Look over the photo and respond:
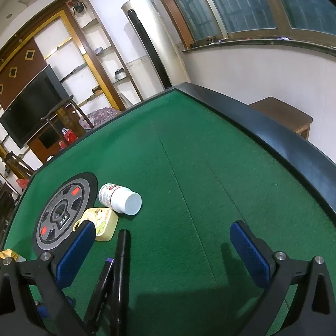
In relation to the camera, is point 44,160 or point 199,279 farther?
point 44,160

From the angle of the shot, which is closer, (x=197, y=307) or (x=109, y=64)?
(x=197, y=307)

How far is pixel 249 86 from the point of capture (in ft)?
3.178

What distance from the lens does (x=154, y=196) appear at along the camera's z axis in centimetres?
21.3

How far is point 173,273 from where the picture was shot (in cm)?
12.8

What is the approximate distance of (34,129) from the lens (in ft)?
5.468

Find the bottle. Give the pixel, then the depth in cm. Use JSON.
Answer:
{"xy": [120, 199], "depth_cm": 18.6}

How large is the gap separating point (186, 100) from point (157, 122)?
0.413 ft

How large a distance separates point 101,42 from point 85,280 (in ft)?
7.490

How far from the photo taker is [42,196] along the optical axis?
378 mm

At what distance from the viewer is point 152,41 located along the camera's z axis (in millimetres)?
1296

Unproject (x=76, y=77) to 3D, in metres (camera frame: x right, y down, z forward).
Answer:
(-1.190, -1.213, 1.620)

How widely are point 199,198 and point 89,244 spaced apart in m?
0.129

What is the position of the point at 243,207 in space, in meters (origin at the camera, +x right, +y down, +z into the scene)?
(0.080, 0.041, 0.151)

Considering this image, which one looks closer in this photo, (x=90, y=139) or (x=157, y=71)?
(x=90, y=139)

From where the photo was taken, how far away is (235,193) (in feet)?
0.553

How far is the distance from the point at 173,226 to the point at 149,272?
0.184 feet

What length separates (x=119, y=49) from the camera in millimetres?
1578
